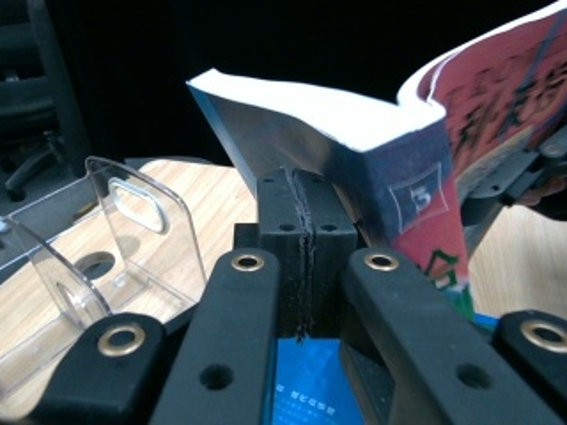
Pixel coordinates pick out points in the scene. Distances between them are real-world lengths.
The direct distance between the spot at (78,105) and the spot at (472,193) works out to 143.9 cm.
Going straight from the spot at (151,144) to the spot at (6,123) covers 67.2 cm.
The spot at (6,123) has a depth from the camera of 157.8 cm.
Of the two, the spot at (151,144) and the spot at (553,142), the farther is the spot at (151,144).
